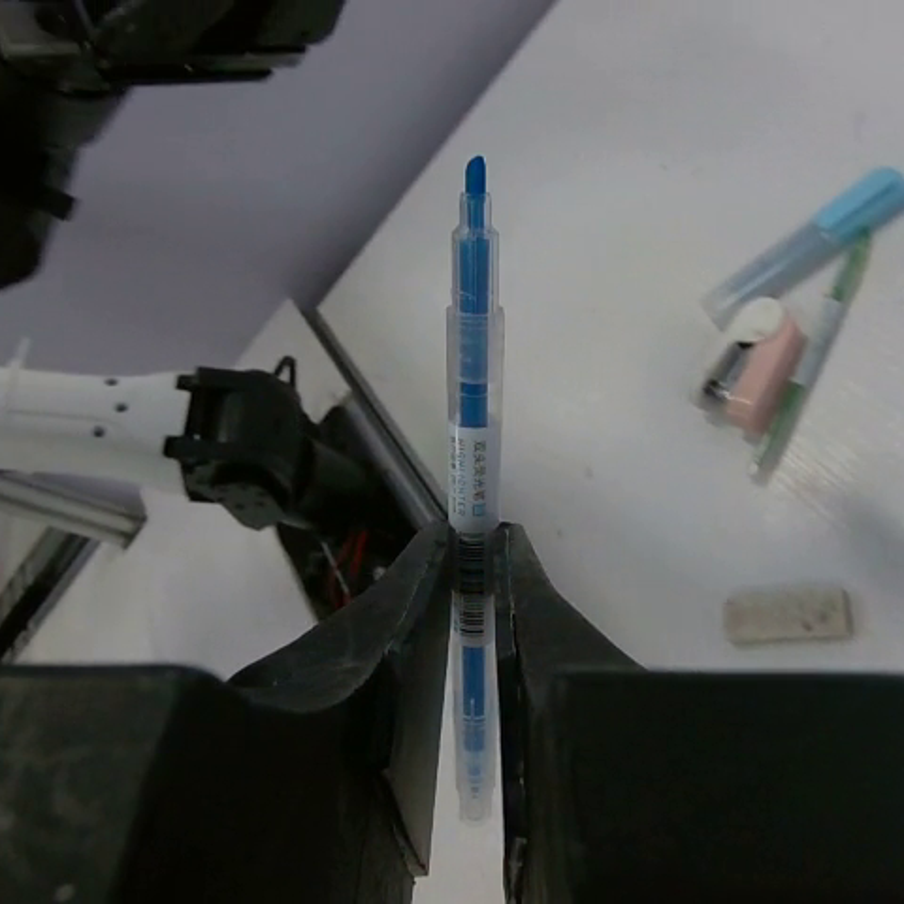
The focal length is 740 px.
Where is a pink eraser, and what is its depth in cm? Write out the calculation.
Pixel: (773, 362)
Endpoints: (741, 426), (791, 318)
Size in the image = √((791 - 741)² + (426 - 318)²) = 119 px
Physical size ≈ 6.0 cm
Distance from the camera = focal length · physical size / size in the image = 740 · 6.0 / 119 = 37.3 cm
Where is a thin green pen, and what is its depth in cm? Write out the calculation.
Pixel: (769, 452)
Endpoints: (757, 476), (869, 238)
Size in the image = √((869 - 757)² + (476 - 238)²) = 263 px
Physical size ≈ 13.8 cm
Distance from the camera = focal length · physical size / size in the image = 740 · 13.8 / 263 = 38.8 cm
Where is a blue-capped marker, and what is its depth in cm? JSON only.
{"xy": [882, 196], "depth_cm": 37.3}
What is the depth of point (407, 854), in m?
0.070
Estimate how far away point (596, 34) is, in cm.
60.8
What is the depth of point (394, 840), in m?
0.066
